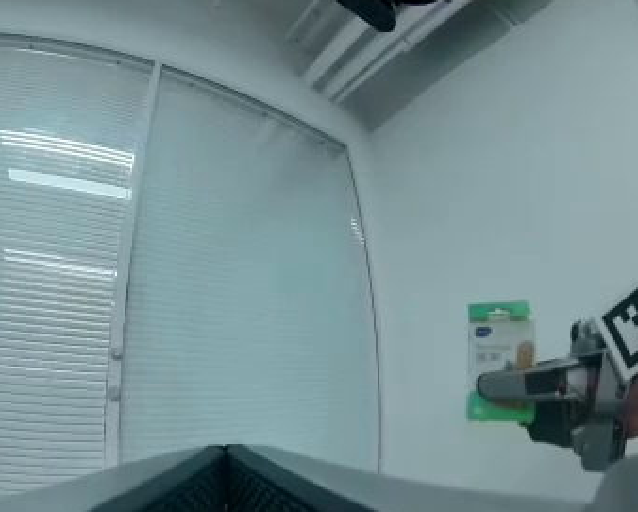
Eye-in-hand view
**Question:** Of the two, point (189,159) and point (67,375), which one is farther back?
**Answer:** point (189,159)

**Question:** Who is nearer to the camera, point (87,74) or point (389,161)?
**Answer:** point (87,74)

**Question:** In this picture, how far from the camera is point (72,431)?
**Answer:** 413 mm

